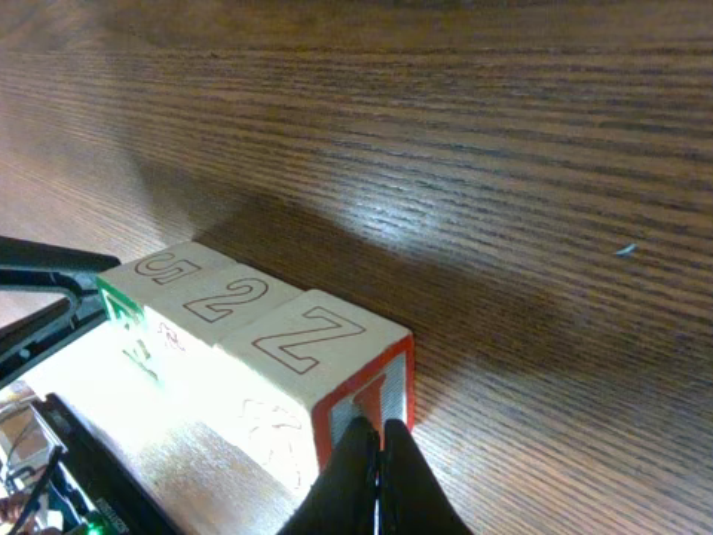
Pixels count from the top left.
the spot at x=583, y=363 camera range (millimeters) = 77
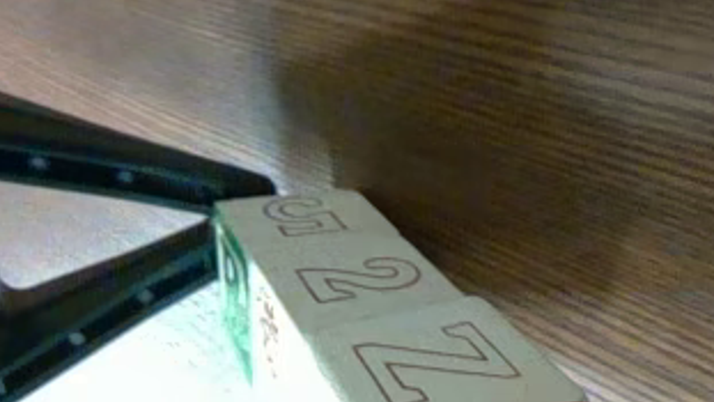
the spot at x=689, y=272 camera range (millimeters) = 110
